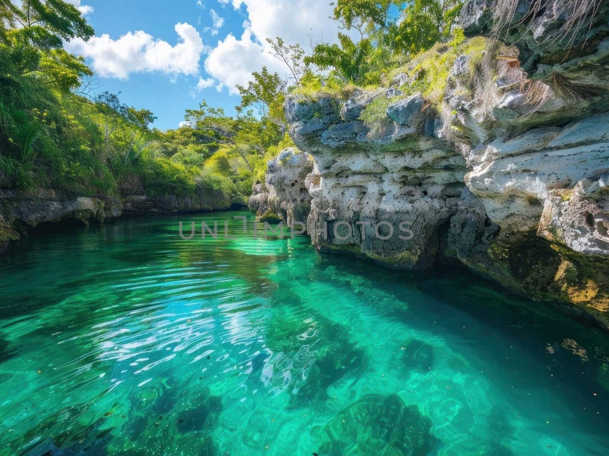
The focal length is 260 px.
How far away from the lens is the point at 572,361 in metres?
3.67

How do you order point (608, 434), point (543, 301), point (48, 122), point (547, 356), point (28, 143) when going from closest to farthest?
point (608, 434), point (547, 356), point (543, 301), point (28, 143), point (48, 122)

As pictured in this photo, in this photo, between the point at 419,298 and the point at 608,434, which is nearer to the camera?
the point at 608,434

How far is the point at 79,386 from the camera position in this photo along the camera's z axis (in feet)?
9.58

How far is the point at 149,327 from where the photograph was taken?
422 centimetres

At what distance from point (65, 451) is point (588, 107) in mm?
6783

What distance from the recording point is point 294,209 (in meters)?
12.3

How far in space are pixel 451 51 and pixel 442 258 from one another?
16.3ft

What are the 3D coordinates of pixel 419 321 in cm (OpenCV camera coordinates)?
(204, 168, 479)

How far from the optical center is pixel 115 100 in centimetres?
1687

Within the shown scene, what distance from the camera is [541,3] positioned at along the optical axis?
110 inches

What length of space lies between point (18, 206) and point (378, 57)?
14.6 meters

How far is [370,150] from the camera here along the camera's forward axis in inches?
284

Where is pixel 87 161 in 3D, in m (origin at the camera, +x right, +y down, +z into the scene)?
(-10.40, -3.17, 11.87)

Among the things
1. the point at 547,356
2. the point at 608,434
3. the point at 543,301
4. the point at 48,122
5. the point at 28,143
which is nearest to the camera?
the point at 608,434

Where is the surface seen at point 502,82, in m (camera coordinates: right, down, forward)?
(2.85, -2.12, 3.91)

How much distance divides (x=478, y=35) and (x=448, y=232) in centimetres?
458

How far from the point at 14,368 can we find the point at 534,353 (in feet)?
22.8

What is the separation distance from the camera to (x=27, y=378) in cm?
295

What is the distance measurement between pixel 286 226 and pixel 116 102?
48.0 feet

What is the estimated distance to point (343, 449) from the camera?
2.52 meters

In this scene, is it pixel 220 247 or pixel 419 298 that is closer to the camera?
pixel 419 298

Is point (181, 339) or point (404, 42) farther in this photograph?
point (404, 42)
